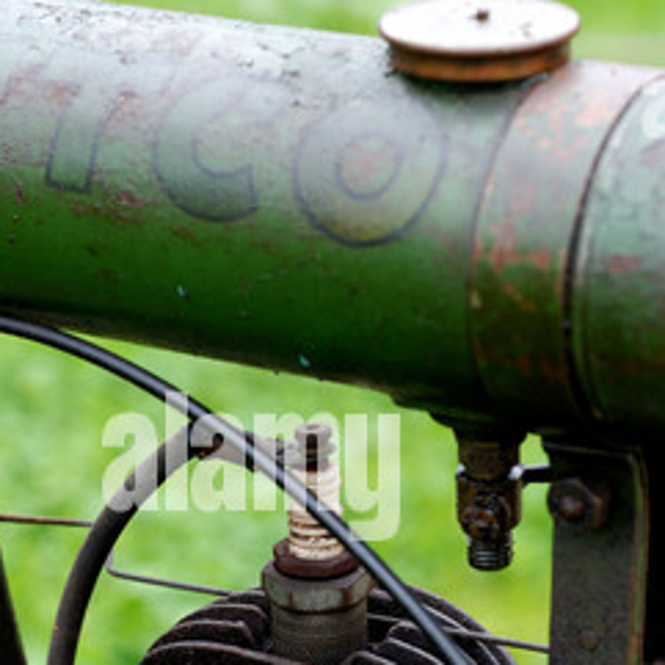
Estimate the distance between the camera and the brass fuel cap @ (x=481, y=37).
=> The brass fuel cap @ (x=481, y=37) sits about 27.1 inches away.
